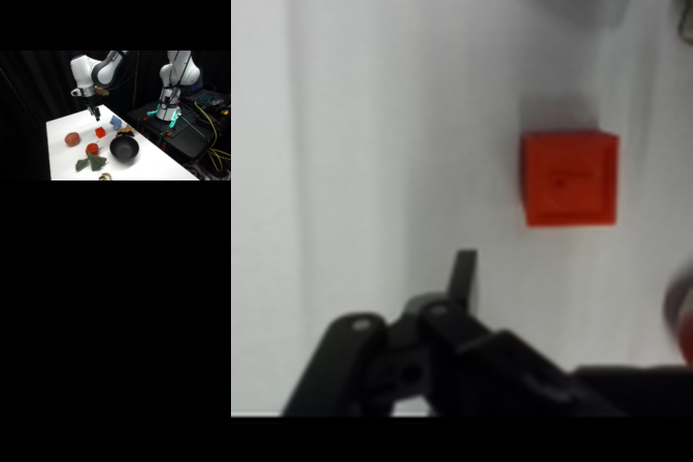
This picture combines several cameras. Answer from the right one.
The range offset of the white worktop seen at x=337, y=157 beyond the cube seen at x=566, y=178 is 6.7 cm.
The camera depth at the point at x=632, y=116 is 27.6 cm.
The point at x=687, y=359 sits 27.4 cm from the camera.
